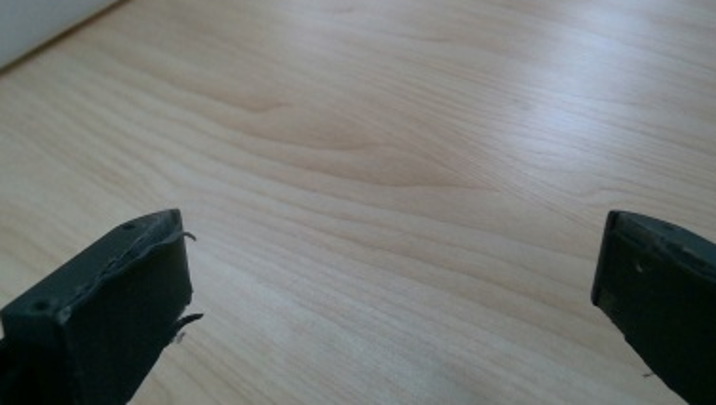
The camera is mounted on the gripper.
[request] From where the camera stands, is the box at (31, 8) or the point at (329, 225) closer?
[a] the point at (329, 225)
[b] the box at (31, 8)
[reply] [a] the point at (329, 225)
[request] the depth at the point at (441, 400)?
[a] 3.0 inches
[b] 1.0 inches
[c] 5.0 inches
[d] 1.7 inches
[reply] [c] 5.0 inches
[request] What's the straight distance from the point at (601, 109) over to the point at (441, 400)?
[a] 6.6 inches
[b] 2.4 inches
[c] 3.3 inches
[d] 4.7 inches
[reply] [a] 6.6 inches
[request] When you look at this photo, can you tell me which of the two, the point at (59, 132) or the point at (245, 280), is positioned farther away from the camera that took it?
[a] the point at (59, 132)
[b] the point at (245, 280)
[reply] [a] the point at (59, 132)
[request] Measure the box at (31, 8) to the point at (513, 371), straight line.
[a] 11.0 inches
[b] 6.6 inches
[reply] [a] 11.0 inches
